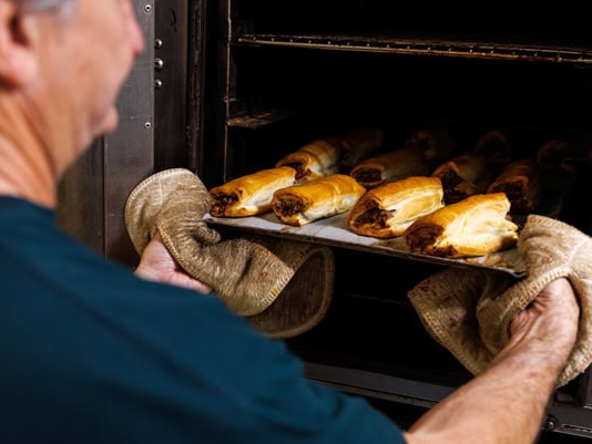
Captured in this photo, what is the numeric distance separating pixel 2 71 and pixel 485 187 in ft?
5.94

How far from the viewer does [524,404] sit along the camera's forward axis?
1531 millimetres

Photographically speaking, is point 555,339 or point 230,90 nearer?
point 555,339

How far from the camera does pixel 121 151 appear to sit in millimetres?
2184

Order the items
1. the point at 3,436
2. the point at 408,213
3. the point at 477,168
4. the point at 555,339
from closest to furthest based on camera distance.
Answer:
the point at 3,436, the point at 555,339, the point at 408,213, the point at 477,168

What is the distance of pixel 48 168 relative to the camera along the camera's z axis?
3.33 ft

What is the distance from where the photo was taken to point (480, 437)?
1.40 metres

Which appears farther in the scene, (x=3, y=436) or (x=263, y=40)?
(x=263, y=40)

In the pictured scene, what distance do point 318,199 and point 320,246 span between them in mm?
128

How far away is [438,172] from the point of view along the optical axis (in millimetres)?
2484

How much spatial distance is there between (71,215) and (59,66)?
1259 millimetres

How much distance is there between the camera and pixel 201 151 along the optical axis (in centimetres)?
229

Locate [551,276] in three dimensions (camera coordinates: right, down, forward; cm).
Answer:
(50, 11, 183)

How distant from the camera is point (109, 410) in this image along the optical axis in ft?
2.91

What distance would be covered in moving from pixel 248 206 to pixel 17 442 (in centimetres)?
134

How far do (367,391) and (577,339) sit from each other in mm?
562

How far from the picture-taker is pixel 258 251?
85.2 inches

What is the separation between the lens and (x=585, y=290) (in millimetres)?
1834

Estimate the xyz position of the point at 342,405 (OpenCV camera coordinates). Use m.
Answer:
(0.05, 0.22, 1.10)

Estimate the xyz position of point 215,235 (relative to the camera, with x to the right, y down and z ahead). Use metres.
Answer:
(-0.19, 0.03, 2.19)

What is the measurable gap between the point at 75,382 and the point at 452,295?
127 cm

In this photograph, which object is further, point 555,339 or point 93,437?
point 555,339

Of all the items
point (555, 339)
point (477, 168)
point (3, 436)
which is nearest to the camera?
point (3, 436)
